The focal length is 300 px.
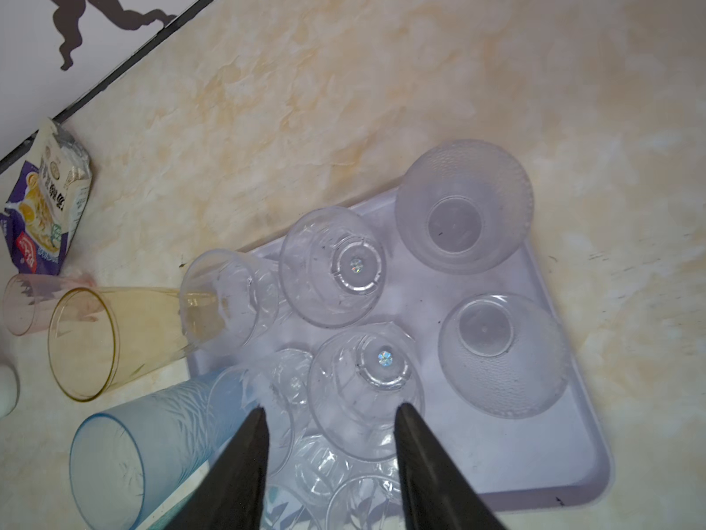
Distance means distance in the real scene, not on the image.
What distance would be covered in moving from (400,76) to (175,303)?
11.90 inches

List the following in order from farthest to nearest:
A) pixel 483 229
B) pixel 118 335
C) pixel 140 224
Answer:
pixel 140 224, pixel 118 335, pixel 483 229

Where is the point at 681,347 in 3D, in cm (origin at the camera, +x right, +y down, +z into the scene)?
(23.6, 5.5, 23.7)

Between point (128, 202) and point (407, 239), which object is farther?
point (128, 202)

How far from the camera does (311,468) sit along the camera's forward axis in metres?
0.32

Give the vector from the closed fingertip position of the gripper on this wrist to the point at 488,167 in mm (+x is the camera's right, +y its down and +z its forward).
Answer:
(88, -100, 84)

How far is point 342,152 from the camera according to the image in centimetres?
30.9

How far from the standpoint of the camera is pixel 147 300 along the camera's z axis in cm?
24.7

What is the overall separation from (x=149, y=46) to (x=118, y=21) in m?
0.04

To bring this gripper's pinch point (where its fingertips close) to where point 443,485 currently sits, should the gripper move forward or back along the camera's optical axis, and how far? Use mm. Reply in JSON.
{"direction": "back", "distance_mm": 30}

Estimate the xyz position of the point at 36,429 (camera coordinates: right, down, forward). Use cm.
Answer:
(-51.3, 25.0, 45.3)

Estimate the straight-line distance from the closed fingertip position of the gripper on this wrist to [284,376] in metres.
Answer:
0.25

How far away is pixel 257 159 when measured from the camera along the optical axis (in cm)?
33.9

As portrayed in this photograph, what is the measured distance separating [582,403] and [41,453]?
72.6 centimetres

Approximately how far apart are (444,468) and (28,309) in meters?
0.56

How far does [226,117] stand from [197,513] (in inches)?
15.21

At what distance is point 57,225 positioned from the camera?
0.41m

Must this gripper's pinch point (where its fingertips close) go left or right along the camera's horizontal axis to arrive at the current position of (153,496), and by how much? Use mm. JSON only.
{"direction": "left", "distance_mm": 132}

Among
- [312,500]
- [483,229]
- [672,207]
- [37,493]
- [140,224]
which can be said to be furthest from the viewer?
[37,493]

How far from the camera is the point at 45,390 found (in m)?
0.45

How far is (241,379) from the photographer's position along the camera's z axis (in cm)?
33.2

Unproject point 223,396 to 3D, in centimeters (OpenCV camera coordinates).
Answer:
(-13.1, 12.3, 29.5)

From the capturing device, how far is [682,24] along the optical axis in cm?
23.5

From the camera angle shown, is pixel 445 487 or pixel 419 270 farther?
pixel 419 270

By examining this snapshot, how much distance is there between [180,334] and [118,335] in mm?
65

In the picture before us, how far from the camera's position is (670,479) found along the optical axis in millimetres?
240

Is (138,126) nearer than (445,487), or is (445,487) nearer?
(445,487)
